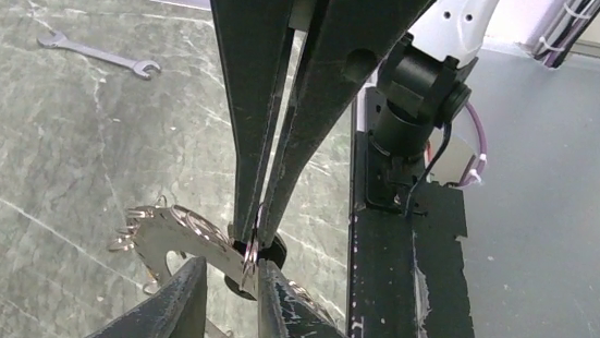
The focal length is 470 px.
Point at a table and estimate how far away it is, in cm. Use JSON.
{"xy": [9, 165], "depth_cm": 49.9}
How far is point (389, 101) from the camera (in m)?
0.51
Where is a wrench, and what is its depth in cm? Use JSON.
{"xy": [97, 53], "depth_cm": 61.8}
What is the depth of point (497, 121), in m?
0.62
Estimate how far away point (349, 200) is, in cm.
52.0
